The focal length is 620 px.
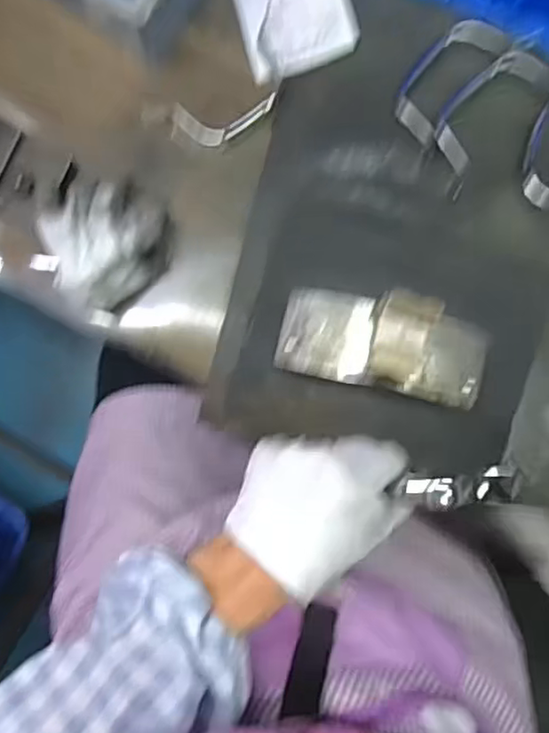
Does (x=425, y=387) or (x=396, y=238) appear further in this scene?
(x=396, y=238)

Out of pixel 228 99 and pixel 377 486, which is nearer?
pixel 377 486

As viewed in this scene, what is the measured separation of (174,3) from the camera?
1.531 ft

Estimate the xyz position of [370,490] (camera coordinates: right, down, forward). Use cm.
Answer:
(5.2, 6.8, 34.7)

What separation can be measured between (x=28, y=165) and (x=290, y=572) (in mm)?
345

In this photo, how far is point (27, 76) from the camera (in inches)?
19.40

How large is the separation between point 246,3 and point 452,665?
0.531 metres

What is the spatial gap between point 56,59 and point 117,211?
17.5 centimetres

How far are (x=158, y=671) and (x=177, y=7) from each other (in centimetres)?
45.8

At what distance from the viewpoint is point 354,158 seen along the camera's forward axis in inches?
19.22

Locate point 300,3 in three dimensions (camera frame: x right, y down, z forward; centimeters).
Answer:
(2.0, -28.5, 49.5)

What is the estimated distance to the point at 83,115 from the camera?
493 mm

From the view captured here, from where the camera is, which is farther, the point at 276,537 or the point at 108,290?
the point at 108,290

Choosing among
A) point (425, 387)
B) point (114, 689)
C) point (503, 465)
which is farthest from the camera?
point (503, 465)

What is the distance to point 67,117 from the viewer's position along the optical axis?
1.612 feet

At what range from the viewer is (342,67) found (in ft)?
1.604

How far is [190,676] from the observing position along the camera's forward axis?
1.049ft

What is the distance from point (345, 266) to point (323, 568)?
0.235m

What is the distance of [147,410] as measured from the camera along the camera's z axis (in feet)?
1.962

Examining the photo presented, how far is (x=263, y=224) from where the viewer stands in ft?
1.580

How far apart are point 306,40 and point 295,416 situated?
0.957ft

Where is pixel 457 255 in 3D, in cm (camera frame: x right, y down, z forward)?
(13.5, -8.2, 47.7)

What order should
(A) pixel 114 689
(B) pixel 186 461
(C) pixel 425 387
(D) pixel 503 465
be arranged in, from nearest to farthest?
1. (A) pixel 114 689
2. (C) pixel 425 387
3. (D) pixel 503 465
4. (B) pixel 186 461
